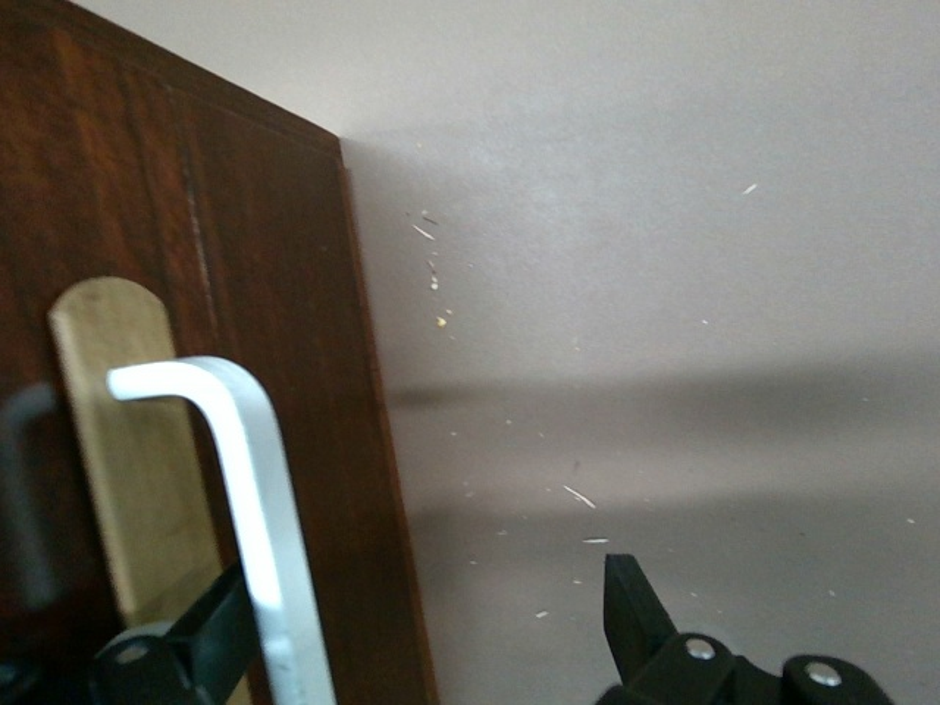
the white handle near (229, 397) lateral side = Left
